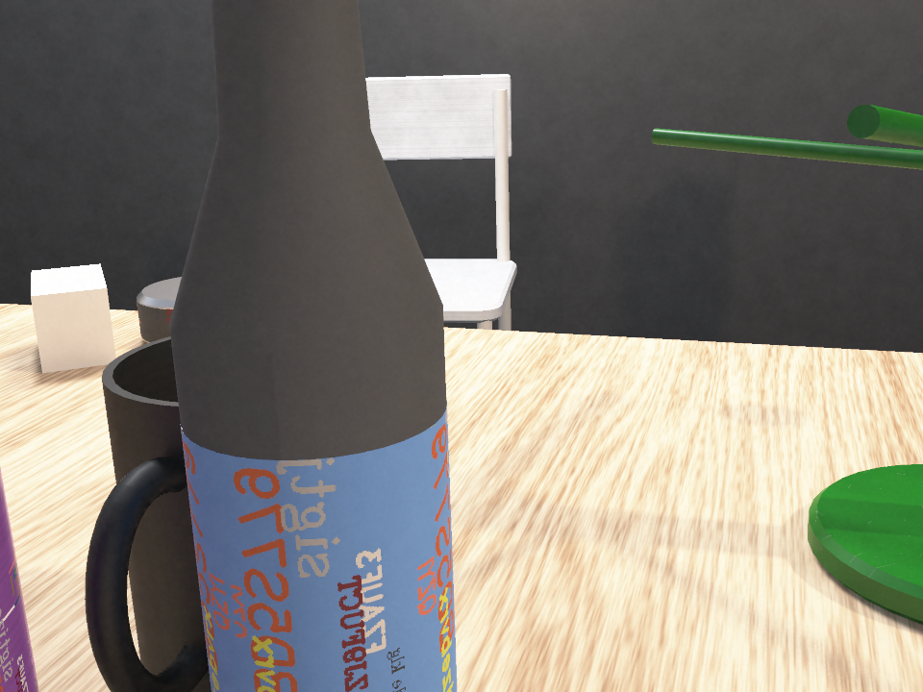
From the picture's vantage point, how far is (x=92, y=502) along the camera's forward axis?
1.519 ft

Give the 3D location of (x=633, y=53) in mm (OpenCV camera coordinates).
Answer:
(457, -779, 2748)

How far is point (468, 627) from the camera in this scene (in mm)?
356

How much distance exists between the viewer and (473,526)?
429mm

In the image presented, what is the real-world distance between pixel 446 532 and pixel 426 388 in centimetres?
3.8

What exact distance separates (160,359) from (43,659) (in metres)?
0.110

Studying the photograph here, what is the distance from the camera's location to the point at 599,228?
2896 mm

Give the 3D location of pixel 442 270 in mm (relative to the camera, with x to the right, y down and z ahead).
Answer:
(-39, -158, 2158)

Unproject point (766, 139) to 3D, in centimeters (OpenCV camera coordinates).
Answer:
(12.0, -8.1, 40.6)

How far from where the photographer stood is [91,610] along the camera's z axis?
255 mm

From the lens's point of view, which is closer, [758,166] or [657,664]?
[657,664]

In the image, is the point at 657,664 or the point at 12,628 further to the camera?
the point at 657,664

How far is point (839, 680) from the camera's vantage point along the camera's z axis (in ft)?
1.054

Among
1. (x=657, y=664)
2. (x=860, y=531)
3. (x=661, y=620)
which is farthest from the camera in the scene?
(x=860, y=531)

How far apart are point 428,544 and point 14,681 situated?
0.092m

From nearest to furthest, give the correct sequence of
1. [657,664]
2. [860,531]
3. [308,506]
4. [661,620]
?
[308,506]
[657,664]
[661,620]
[860,531]

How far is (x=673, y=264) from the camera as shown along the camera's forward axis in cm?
289.8

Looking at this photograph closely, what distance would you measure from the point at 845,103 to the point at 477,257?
1.068 metres

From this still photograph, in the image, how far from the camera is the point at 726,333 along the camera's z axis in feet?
9.632

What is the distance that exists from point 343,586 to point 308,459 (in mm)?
30

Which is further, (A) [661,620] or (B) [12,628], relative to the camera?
(A) [661,620]

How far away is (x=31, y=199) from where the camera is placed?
10.149ft

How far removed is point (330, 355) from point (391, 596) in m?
0.057
